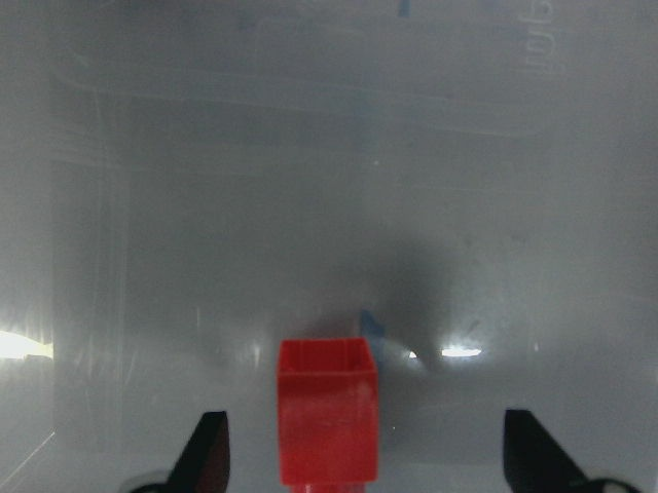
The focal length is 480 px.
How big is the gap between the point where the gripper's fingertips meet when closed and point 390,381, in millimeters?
29

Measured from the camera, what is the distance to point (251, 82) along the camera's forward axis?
0.542ft

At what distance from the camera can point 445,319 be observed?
0.605 ft

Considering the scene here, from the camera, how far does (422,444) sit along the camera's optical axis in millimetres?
193

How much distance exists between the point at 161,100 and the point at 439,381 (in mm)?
147

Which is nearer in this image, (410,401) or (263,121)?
(263,121)

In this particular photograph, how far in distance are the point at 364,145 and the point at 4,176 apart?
126 millimetres

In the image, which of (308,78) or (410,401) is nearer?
(308,78)

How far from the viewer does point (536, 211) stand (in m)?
0.180

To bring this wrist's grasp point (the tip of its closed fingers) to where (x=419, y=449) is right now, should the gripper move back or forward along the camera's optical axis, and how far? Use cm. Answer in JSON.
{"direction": "forward", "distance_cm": 3.2}

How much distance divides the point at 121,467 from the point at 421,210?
15.3cm

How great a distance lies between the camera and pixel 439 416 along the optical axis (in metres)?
0.191

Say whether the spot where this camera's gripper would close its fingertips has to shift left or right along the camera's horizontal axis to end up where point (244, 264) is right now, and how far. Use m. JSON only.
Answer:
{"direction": "left", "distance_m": 0.045}

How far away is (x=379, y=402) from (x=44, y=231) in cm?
14.0

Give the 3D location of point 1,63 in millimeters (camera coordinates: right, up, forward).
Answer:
(-111, 61, 158)

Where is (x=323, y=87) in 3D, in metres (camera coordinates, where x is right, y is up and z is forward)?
(-0.004, 0.056, 0.167)

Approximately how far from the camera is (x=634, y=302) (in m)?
0.188

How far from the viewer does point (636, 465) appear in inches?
7.92

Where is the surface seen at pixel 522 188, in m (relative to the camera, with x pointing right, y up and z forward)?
(0.071, 0.022, 0.178)

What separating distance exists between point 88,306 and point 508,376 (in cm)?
16.3

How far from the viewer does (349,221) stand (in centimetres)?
17.6

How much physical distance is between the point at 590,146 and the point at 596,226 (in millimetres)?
31

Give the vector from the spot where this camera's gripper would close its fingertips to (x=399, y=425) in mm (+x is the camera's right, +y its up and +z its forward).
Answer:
(15, -14, 30)

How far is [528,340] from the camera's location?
0.617ft
